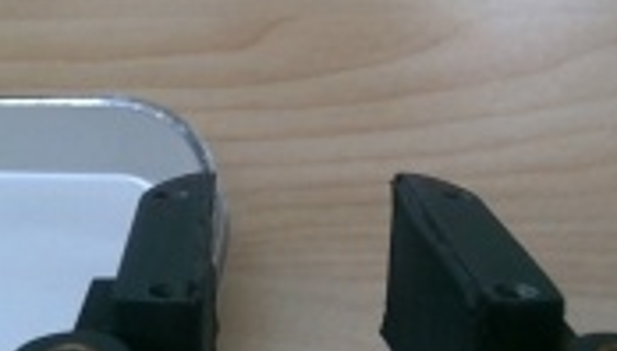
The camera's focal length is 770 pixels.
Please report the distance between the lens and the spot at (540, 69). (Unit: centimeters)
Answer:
20.0
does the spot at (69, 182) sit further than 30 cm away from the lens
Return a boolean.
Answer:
False
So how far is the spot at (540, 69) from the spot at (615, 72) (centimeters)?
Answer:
1.7
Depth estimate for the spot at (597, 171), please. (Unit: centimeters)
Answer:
17.8
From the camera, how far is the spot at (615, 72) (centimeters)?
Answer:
19.6
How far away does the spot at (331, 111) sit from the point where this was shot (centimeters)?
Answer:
19.9
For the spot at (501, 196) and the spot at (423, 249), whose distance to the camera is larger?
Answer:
spot at (501, 196)
